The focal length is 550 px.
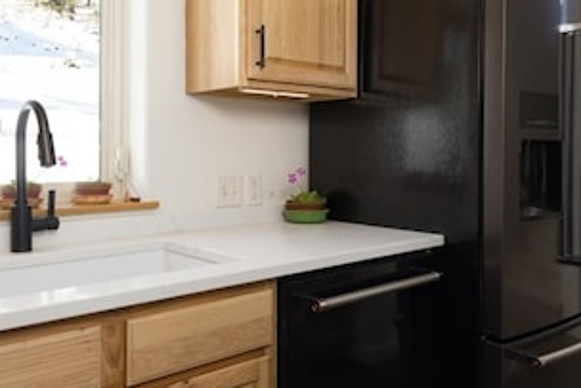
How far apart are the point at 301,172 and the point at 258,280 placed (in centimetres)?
102

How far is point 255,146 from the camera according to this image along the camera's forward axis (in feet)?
7.19

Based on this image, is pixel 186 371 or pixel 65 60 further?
pixel 65 60

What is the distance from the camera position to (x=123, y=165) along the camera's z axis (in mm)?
1896

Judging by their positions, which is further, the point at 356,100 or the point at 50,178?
the point at 356,100

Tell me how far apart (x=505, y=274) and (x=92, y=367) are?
1195 millimetres

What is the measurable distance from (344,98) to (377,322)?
34.4 inches

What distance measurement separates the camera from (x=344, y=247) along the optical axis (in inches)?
63.5

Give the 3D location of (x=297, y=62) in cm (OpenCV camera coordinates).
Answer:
(2, -45, 184)

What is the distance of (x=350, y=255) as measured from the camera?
156cm

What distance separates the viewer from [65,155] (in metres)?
1.80

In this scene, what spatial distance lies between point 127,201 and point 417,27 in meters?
1.14

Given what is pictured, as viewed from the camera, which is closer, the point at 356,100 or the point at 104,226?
the point at 104,226

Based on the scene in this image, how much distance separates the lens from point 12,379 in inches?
39.4

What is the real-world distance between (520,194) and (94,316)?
1.29 metres

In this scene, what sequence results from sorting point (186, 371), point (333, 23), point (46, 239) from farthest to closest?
point (333, 23)
point (46, 239)
point (186, 371)

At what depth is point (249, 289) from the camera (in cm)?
136

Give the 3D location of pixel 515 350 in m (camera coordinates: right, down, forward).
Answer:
(0.66, 0.46, 1.71)

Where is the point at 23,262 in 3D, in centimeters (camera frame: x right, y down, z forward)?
(-74, 19, 151)

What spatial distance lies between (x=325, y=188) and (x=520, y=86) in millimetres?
854

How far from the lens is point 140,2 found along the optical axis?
1.85 m

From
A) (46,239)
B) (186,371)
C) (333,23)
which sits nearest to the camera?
(186,371)

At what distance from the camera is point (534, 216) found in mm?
1780
